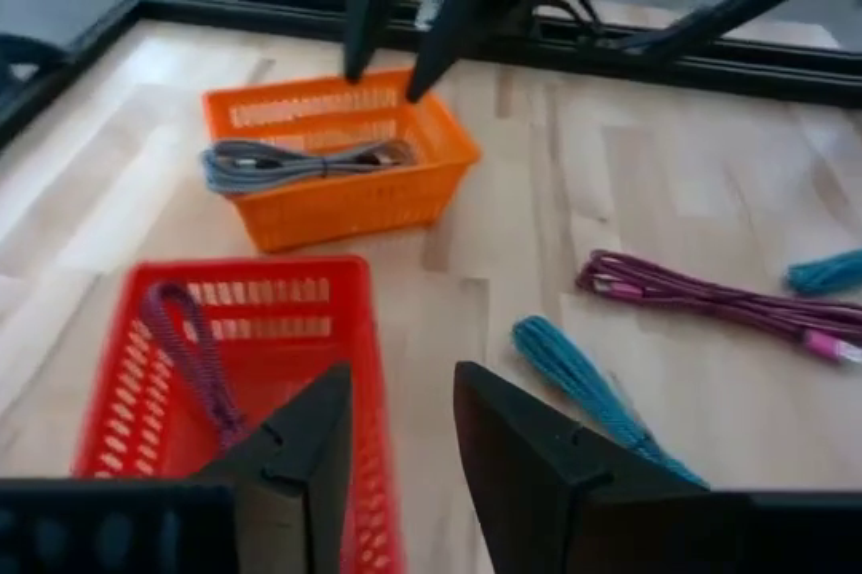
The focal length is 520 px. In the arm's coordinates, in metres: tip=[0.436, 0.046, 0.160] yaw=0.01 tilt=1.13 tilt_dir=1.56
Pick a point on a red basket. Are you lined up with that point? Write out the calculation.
Red basket: at (307, 342)
Spot straight below the gripper: (374, 543)
Offset right in the picture ≈ -0.032 m
Offset up in the picture ≈ 0.112 m
Picture right, in the arm's axes = (cos(yaw), sin(yaw)) = (cos(0.01), sin(0.01)) = (1.000, 0.010)
Picture up, in the arm's axes = (-sin(yaw), cos(yaw)) = (-0.010, 1.000)
Move = offset right × picture right + offset up × picture up = -0.032 × (1.000, 0.010) + 0.112 × (-0.010, 1.000) = (-0.033, 0.112) m
Goal = tip + move = (0.436, 0.046) + (-0.033, 0.112) = (0.403, 0.158) m
Length of the move = √((-0.033)² + 0.112²) = 0.117 m
Lined up (within 0.02 m)? 0.117 ≥ 0.02, so no
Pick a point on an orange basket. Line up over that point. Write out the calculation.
Orange basket: at (393, 198)
Spot straight below the gripper: (374, 543)
Offset right in the picture ≈ 0.015 m
Offset up in the picture ≈ 0.197 m
Picture right, in the arm's axes = (cos(yaw), sin(yaw)) = (cos(0.01), sin(0.01)) = (1.000, 0.010)
Picture up, in the arm's axes = (-sin(yaw), cos(yaw)) = (-0.010, 1.000)
Move = offset right × picture right + offset up × picture up = 0.015 × (1.000, 0.010) + 0.197 × (-0.010, 1.000) = (0.013, 0.197) m
Goal = tip + move = (0.436, 0.046) + (0.013, 0.197) = (0.449, 0.243) m
Length of the move = √(0.013² + 0.197²) = 0.197 m
Lined up already (within 0.02 m)? 0.197 ≥ 0.02, so no
